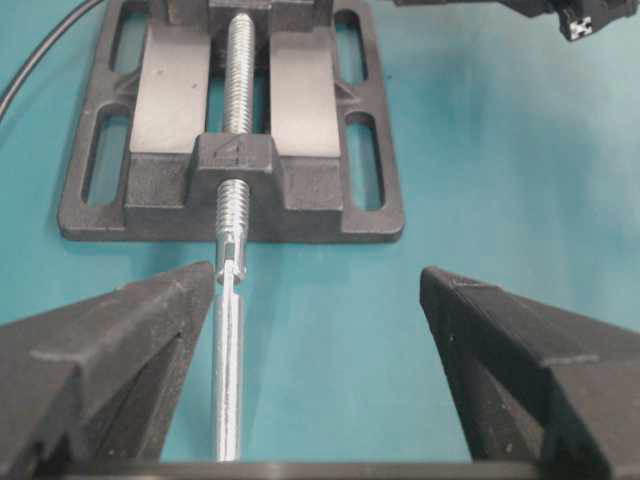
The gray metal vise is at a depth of 299 mm.
